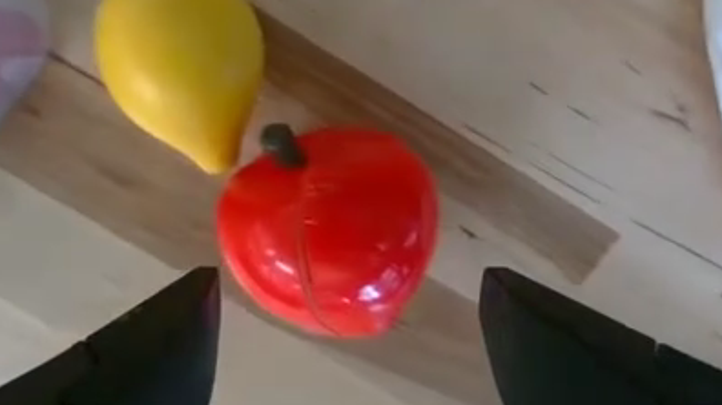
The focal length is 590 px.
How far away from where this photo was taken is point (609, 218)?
192 mm

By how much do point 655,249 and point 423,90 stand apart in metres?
0.090

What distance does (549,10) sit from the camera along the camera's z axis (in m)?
0.176

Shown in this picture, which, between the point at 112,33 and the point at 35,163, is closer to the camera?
the point at 112,33

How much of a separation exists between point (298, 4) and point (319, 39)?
0.012m

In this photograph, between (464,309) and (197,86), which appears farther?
(464,309)

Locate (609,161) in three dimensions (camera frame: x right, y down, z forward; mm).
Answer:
(76, -13, 188)

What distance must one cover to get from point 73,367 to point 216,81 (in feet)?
0.311

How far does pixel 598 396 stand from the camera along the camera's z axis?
2.95 inches

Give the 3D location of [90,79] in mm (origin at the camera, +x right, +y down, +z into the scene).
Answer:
(-86, -39, 180)

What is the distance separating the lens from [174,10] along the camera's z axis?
14.0 cm

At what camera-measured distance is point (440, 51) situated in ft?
0.588

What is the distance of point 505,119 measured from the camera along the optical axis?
184 millimetres

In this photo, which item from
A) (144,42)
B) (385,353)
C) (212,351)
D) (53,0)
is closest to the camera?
(212,351)

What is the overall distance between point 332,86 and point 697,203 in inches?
4.66

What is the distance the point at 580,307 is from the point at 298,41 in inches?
4.72

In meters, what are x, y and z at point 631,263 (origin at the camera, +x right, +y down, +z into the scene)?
(0.086, 0.019, 0.196)

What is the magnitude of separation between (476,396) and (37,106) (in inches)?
6.95

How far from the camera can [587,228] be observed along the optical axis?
0.193 meters

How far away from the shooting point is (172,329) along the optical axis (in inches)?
3.00

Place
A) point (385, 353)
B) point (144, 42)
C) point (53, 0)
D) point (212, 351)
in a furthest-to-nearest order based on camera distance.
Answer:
point (385, 353) → point (53, 0) → point (144, 42) → point (212, 351)

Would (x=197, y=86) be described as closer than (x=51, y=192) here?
Yes

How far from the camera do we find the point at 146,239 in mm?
194
